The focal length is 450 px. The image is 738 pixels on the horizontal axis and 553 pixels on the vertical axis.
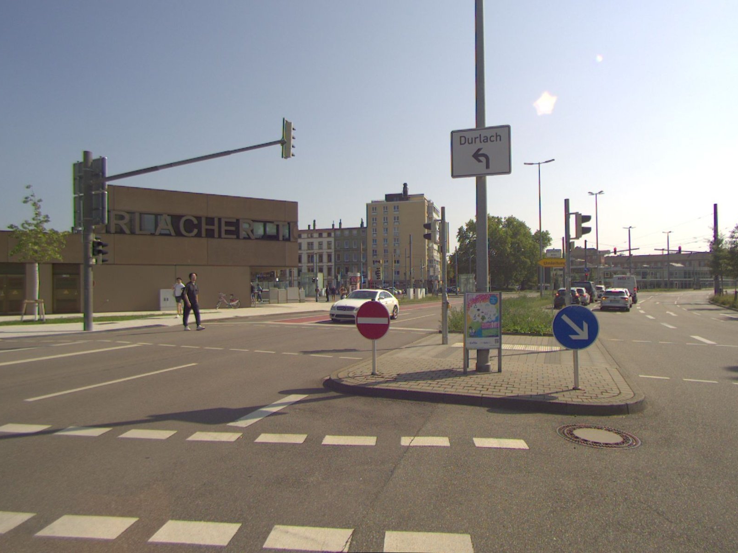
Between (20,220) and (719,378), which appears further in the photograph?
(20,220)

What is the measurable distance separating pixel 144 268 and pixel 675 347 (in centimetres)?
2839

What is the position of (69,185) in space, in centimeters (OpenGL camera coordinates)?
(-1117, 325, -1732)

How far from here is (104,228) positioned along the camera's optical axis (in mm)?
28199

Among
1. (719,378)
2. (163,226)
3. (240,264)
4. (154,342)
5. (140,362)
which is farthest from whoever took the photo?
(240,264)

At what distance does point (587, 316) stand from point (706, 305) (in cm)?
3460

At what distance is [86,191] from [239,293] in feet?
52.3

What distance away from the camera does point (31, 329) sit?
611 inches

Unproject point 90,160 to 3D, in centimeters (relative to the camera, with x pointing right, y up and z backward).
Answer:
(-1022, 411, -1704)

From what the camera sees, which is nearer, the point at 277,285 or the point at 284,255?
the point at 284,255

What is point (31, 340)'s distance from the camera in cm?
1203

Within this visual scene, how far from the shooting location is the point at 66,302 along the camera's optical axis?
89.7 ft

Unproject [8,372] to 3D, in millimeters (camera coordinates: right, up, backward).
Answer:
(-5907, -1506, -7610)

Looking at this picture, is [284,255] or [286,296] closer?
[284,255]

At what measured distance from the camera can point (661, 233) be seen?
574 cm

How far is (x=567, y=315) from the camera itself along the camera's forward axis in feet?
19.9

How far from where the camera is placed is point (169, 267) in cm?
2978

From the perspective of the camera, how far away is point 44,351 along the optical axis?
9.70 m

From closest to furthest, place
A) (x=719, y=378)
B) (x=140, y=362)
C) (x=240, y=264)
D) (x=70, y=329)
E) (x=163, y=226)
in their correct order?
(x=719, y=378), (x=140, y=362), (x=70, y=329), (x=163, y=226), (x=240, y=264)

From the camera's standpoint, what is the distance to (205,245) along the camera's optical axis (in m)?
31.0

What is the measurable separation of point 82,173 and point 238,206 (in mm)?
15532

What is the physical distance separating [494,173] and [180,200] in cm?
2727

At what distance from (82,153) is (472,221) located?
1539cm
